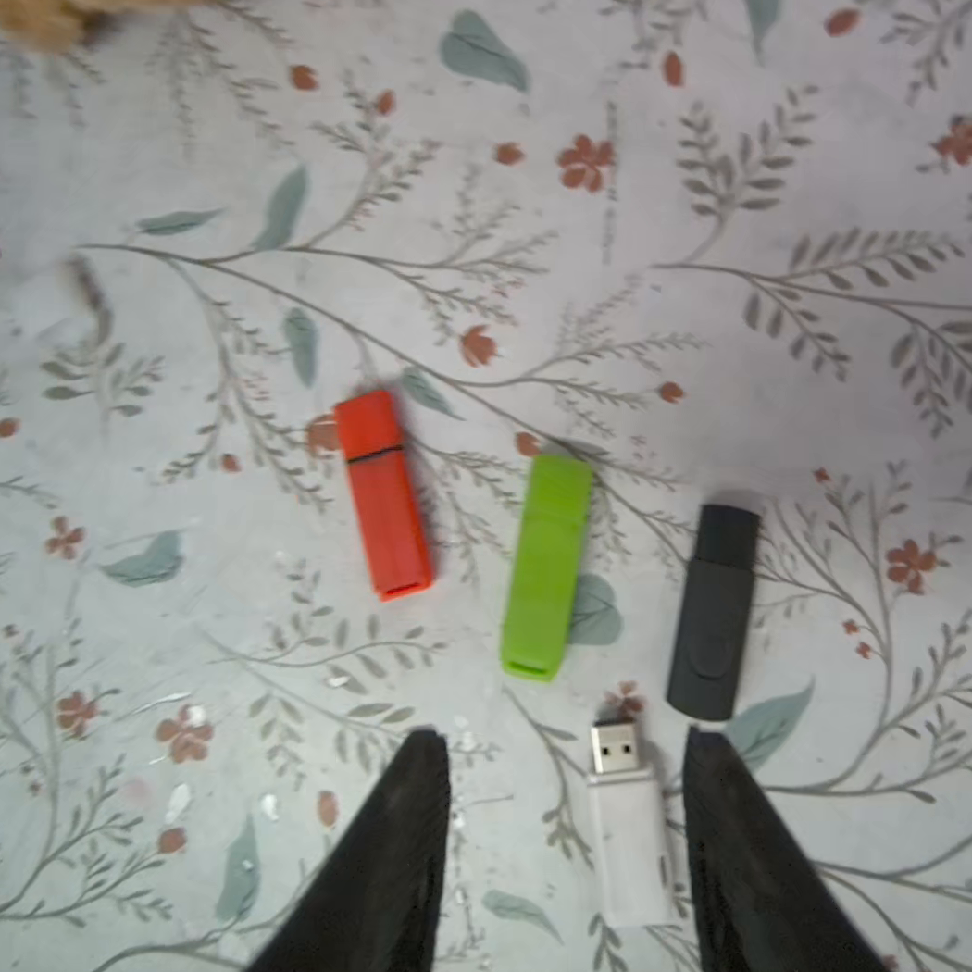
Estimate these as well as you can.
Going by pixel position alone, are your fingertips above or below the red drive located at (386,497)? below
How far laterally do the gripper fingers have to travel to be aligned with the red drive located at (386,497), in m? 0.053 meters to the left
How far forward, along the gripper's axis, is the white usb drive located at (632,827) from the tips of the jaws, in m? 0.043 meters
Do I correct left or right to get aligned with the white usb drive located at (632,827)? right
